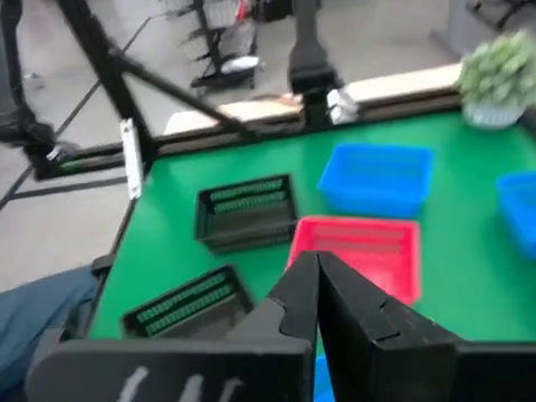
1. If the goal is to get the red basket located at column 373, row 243 nearer the photo's vertical midline, should I tap its left or right side?
Right
2. Within the frame, could more equal-width items be lined up side by side to the left of the red basket located at column 373, row 243 than to its right?
Yes
